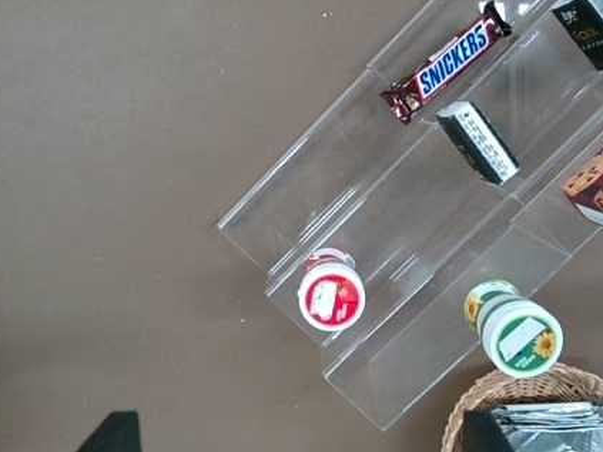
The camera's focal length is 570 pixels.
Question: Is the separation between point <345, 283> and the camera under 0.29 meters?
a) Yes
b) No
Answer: b

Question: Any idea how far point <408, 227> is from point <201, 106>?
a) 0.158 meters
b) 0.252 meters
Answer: b

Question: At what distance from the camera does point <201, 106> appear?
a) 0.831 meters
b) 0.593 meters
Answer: b

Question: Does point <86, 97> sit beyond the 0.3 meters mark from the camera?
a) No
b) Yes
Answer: b

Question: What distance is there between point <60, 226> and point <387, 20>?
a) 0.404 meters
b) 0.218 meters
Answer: a

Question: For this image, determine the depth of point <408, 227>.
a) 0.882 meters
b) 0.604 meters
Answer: b

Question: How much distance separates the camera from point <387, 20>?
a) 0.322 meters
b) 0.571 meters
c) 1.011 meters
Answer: b

